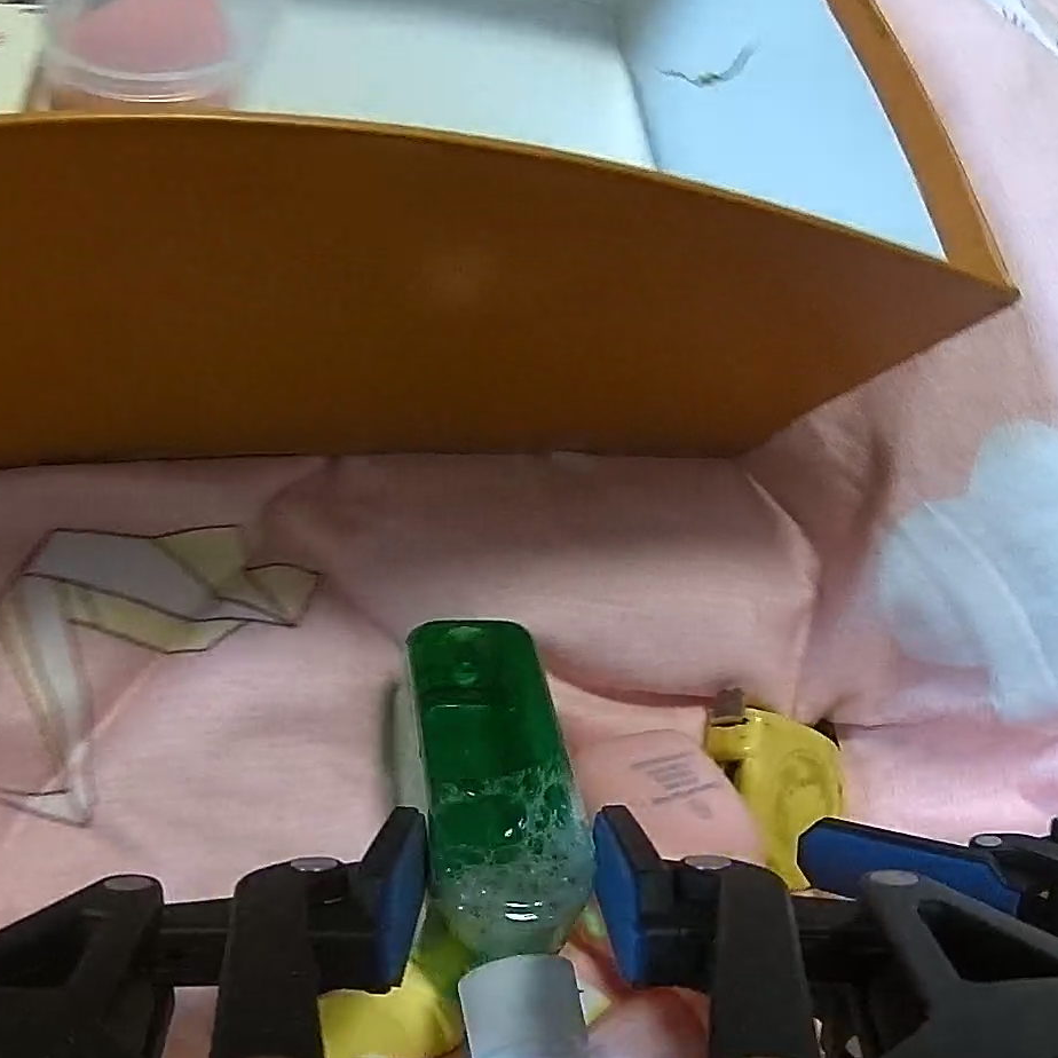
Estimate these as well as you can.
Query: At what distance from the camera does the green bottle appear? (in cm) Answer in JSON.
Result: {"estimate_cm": 15.2}
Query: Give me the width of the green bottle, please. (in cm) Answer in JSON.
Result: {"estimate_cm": 2.8}
